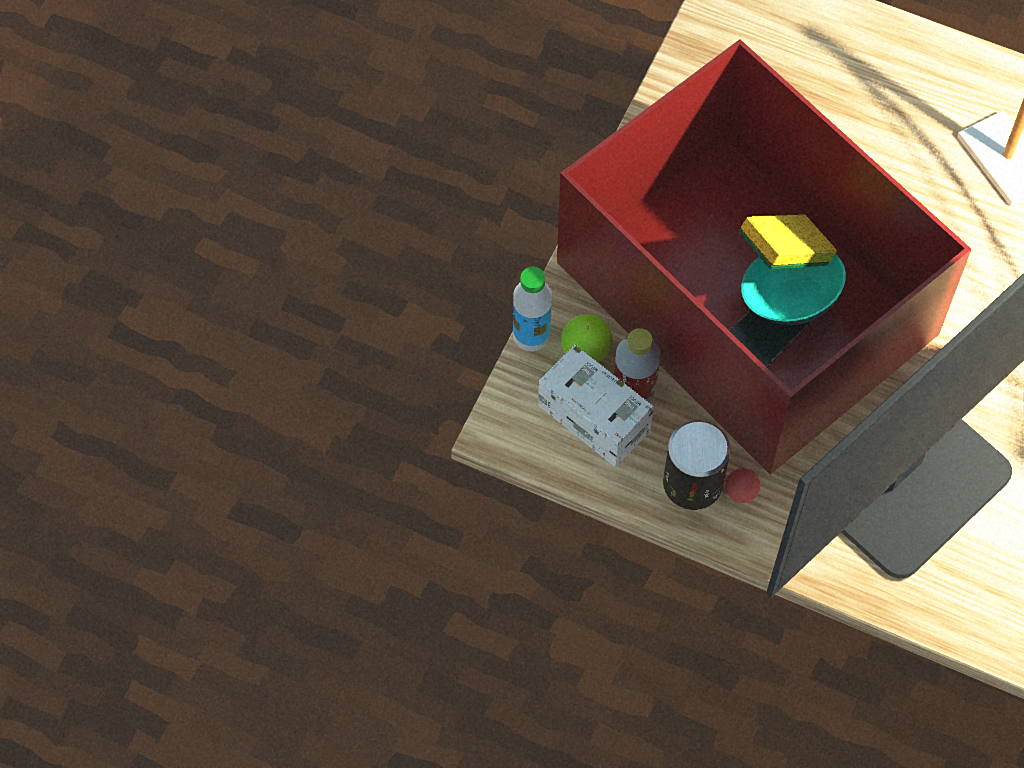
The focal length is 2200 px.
camera to the sponge near x=787, y=241 distance pls
Report lengths in centimetres. Return JSON.

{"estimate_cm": 274}

camera to the monitor near x=912, y=457 distance pls
Report lengths in centimetres. Return JSON.

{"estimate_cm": 259}

camera to the surface at x=576, y=662 distance pls
Report lengths in centimetres. Return JSON.

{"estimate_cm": 354}

camera to the bottle near x=638, y=363 distance pls
Report lengths in centimetres. Return JSON.

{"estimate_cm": 268}

camera to the surface at x=678, y=153 distance pls
Report lengths in centimetres. Return JSON.

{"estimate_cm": 287}

camera to the box near x=595, y=405 distance pls
Report lengths in centimetres. Return JSON.

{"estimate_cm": 269}

So how far away from us is the surface at x=787, y=543 in this picture? Report lengths in centimetres. Return JSON.

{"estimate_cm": 241}

How do the surface at x=27, y=269 and the surface at x=792, y=179 compare, which is closer to the camera? Return JSON.

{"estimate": "surface at x=792, y=179"}

